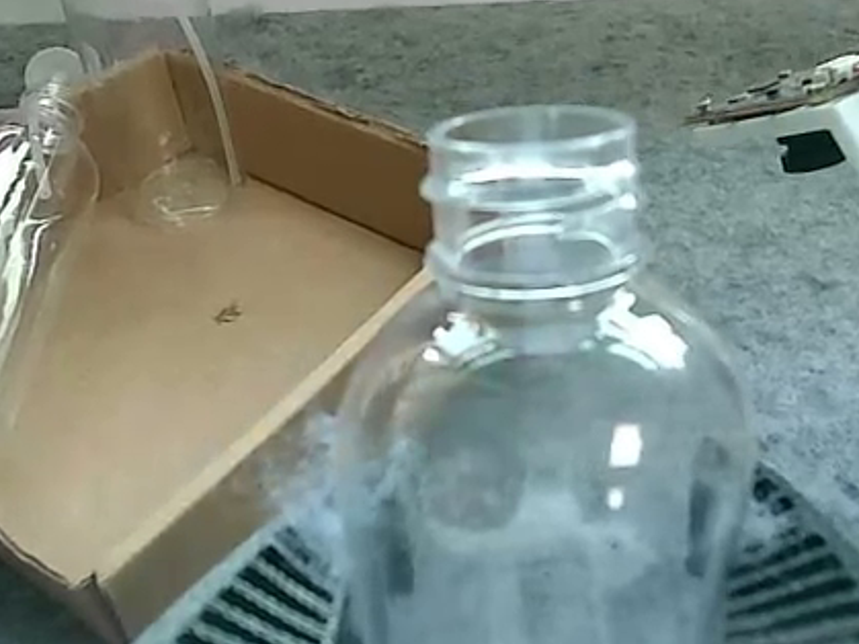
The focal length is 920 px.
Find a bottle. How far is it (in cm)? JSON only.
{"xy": [132, 5], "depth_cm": 25.0}
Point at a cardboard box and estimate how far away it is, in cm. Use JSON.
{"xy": [199, 333], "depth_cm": 27.7}
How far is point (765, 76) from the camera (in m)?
0.39
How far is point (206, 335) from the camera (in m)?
0.28
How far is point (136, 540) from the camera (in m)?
0.18
